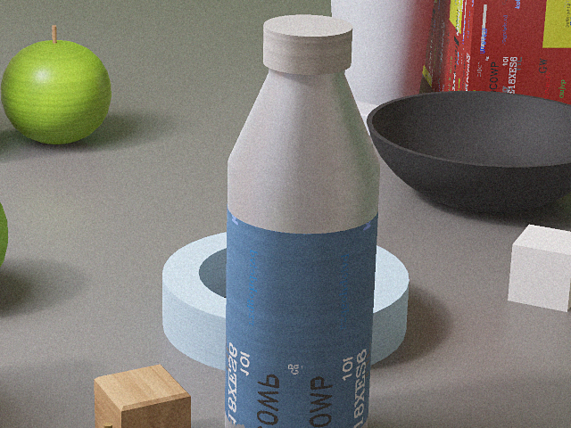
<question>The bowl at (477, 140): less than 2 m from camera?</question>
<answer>yes</answer>
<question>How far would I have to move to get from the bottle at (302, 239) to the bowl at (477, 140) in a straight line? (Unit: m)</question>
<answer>0.377 m</answer>
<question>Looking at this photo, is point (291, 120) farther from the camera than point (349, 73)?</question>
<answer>no</answer>
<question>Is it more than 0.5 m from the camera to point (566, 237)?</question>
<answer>yes</answer>
